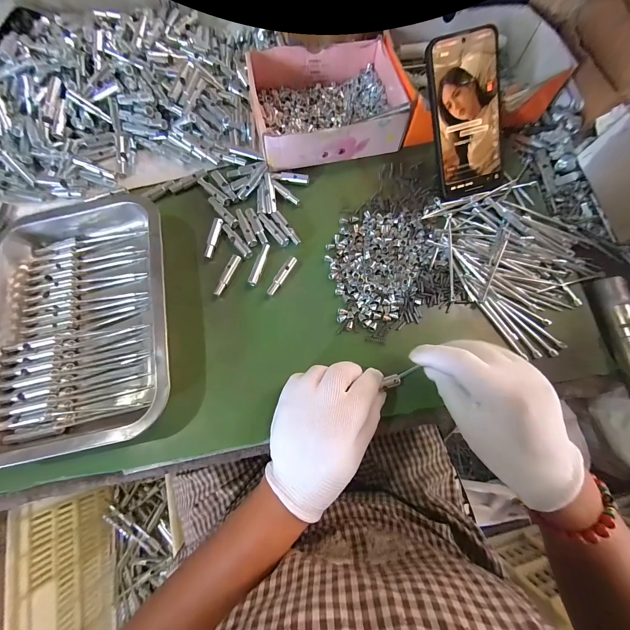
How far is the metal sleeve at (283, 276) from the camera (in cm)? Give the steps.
Edges: (295, 257), (268, 295)
Physical span parallel to the image plane ≈ 5.3 cm
Span in the image = √((295 − 268)² + (295 − 257)²) = 47 px
Focal length ≈ 280 px
Depth = focal length × physical span / span in the image = 280 × 5.3 / 47 = 31.6 cm
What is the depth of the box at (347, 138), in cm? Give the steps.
Edges: (254, 121), (408, 95)
Physical span parallel to the image plane ≈ 19.7 cm
Span in the image = √((408 − 254)² + (121 − 95)²) = 156 px
Depth = focal length × physical span / span in the image = 280 × 19.7 / 156 = 35.4 cm
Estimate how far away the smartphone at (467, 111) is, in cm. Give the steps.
Edges: (461, 30), (466, 195)
Physical span parallel to the image plane ≈ 18.6 cm
Span in the image = √((466 − 461)² + (195 − 30)²) = 165 px
Depth = focal length × physical span / span in the image = 280 × 18.6 / 165 = 31.6 cm
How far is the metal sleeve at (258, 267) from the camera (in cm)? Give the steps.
Edges: (268, 244), (250, 286)
Physical span parallel to the image plane ≈ 5.3 cm
Span in the image = √((268 − 250)² + (286 − 244)²) = 46 px
Depth = focal length × physical span / span in the image = 280 × 5.3 / 46 = 32.3 cm
